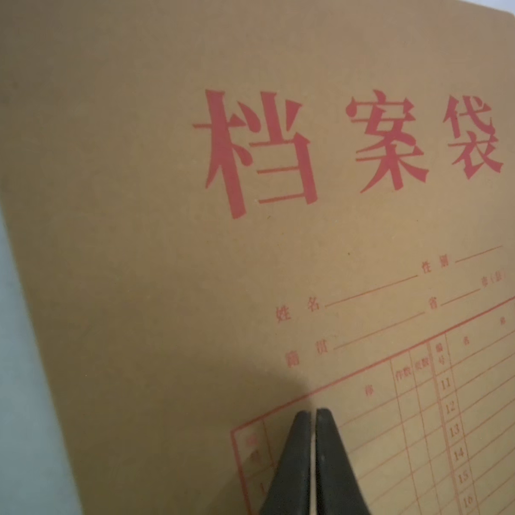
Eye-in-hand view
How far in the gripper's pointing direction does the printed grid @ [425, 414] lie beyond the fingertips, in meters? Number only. 0.015
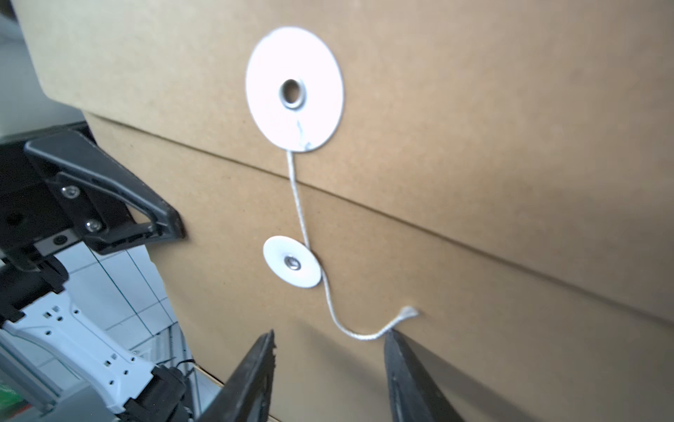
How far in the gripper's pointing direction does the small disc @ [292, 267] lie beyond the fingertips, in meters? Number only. 0.017
